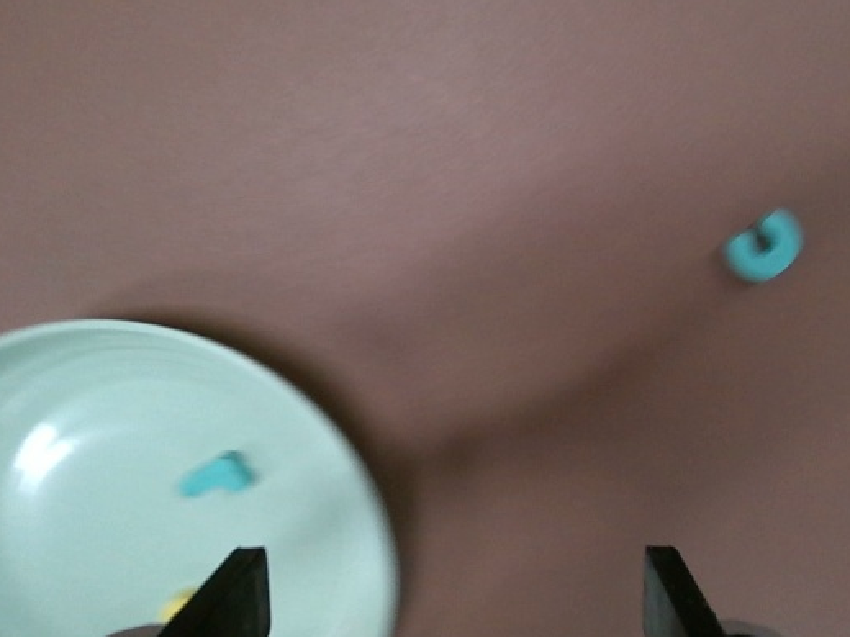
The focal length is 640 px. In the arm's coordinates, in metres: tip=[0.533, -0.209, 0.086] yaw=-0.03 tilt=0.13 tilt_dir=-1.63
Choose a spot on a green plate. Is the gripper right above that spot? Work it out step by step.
Green plate: pixel (99, 411)
Spot straight below the gripper: (472, 424)
Error right in the picture ≈ -0.146 m
Error up in the picture ≈ 0.011 m
Picture right, in the arm's axes = (cos(yaw), sin(yaw)) = (cos(-0.03), sin(-0.03)) = (1.000, -0.030)
Picture up, in the arm's axes = (-sin(yaw), cos(yaw)) = (0.030, 1.000)
Move = error right · picture right + error up · picture up = -0.146 · (1.000, -0.030) + 0.011 · (0.030, 1.000) = (-0.146, 0.015) m
New position = tip + move = (0.533, -0.209) + (-0.146, 0.015) = (0.387, -0.194) m
Length of the move = √((-0.146)² + 0.015²) = 0.147 m
Lined up (within 0.02 m)? 0.147 ≥ 0.02, so no
